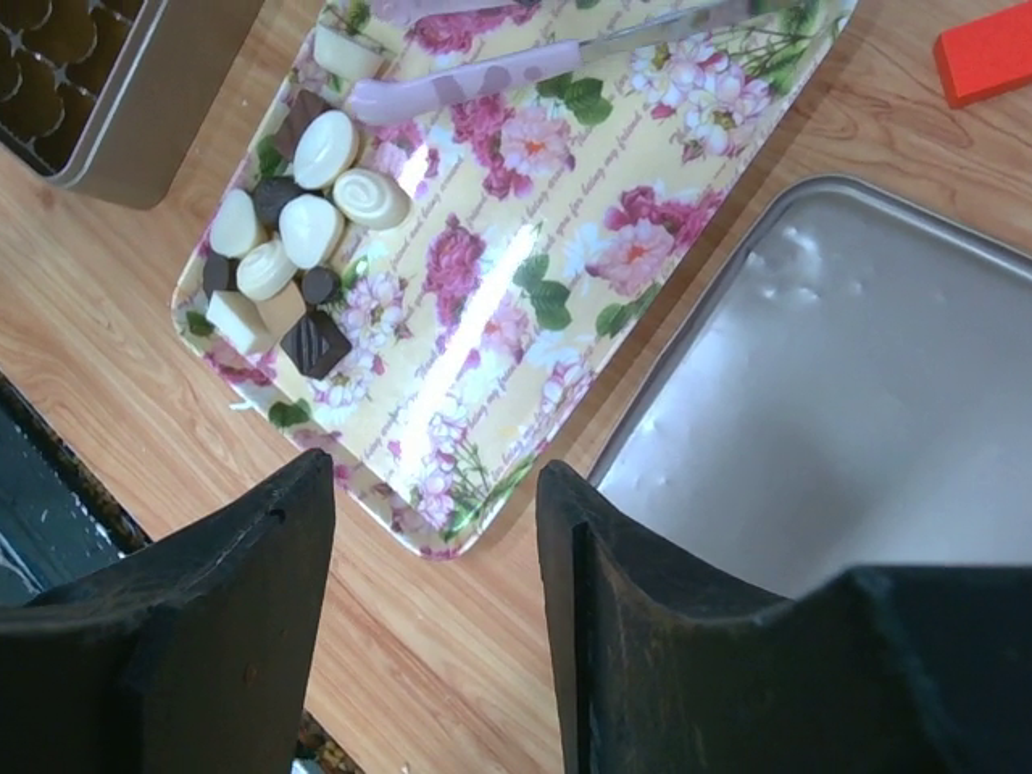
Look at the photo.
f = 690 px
I'm curious how wide the chocolate at <318, 345> is. [cm] -> 2.8
Work out how far the floral tray is from the camera's viewpoint. [cm] -> 29.9
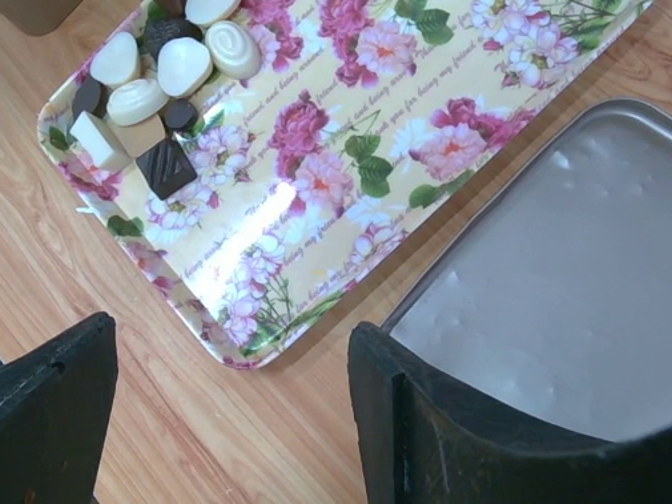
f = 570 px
Work out how far the chocolate at <167, 169> is from the camera's viewpoint. [cm] -> 32.0
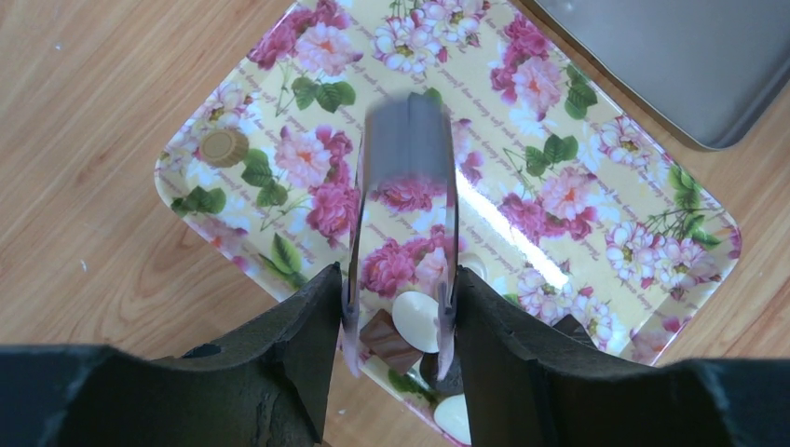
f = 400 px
Work out how far the chocolate at <399, 354> is from the camera's viewpoint. [cm] -> 23.0
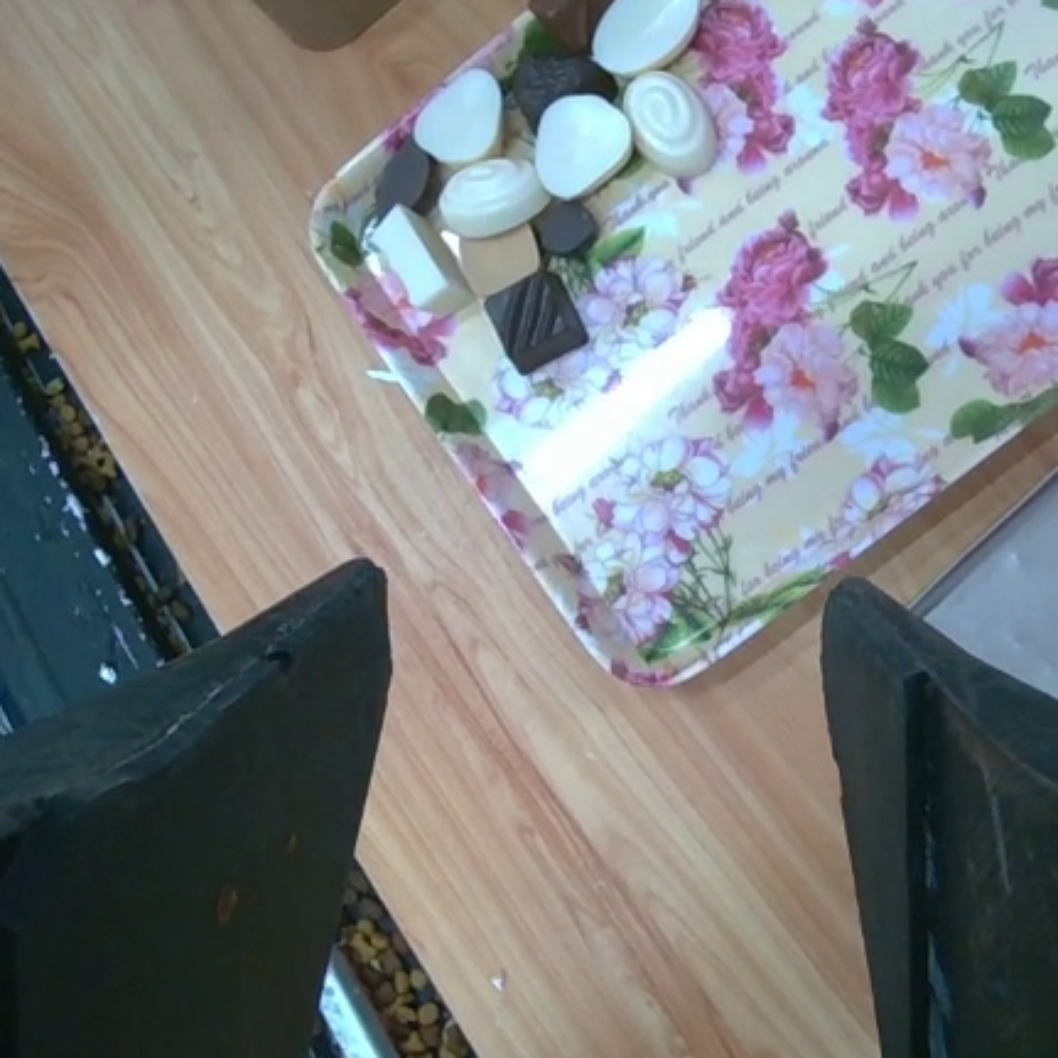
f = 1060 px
Work out how far the floral tray is from the camera's viewpoint. [cm] -> 32.9
